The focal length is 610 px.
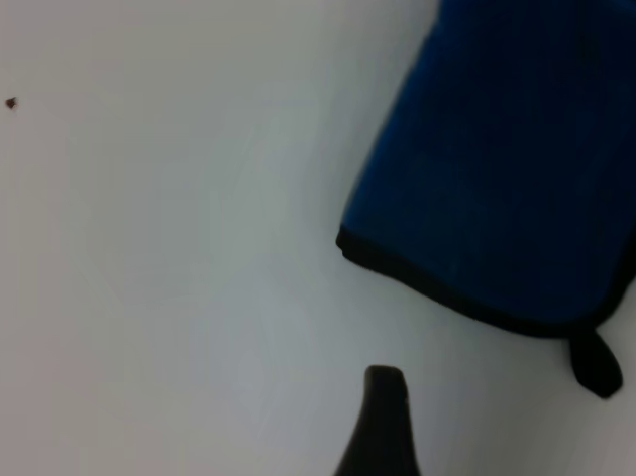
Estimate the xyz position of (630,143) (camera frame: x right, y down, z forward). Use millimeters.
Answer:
(111, -34, 221)

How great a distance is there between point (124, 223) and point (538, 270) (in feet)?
0.530

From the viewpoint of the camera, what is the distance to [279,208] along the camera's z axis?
24.3 centimetres

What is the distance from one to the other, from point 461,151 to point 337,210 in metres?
0.052

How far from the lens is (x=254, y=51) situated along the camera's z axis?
0.231 meters

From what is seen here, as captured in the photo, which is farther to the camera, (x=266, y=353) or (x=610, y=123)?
(x=266, y=353)

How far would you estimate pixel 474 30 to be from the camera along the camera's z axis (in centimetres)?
21.4

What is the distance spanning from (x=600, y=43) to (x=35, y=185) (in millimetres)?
215

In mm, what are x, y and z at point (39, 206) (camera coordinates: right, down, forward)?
(-111, -13, 245)

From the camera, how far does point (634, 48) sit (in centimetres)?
21.5

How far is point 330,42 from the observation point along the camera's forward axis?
229 mm

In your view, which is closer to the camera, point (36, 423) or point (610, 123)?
point (610, 123)

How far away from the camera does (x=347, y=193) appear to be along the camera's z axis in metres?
0.240

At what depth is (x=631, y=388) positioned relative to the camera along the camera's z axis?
0.833 feet

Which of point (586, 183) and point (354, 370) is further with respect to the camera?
point (354, 370)

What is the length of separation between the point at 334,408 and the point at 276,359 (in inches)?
1.30

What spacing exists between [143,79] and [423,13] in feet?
0.350

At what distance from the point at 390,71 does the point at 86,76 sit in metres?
0.115

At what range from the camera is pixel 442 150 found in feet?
0.733

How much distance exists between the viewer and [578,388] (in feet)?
0.835

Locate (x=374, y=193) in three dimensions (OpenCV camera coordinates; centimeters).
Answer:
(2.1, -1.7, 22.8)
